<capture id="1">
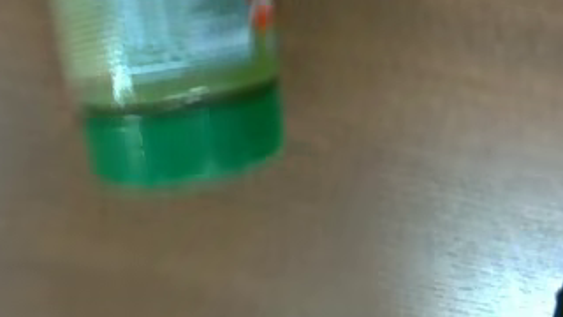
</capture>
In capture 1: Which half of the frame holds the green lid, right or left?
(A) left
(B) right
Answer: A
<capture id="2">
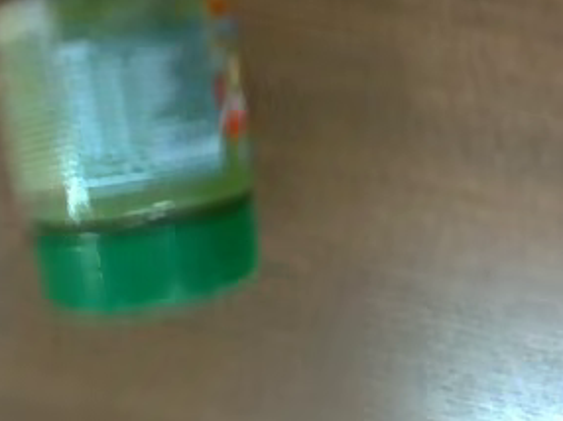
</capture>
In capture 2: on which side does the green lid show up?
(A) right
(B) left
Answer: B
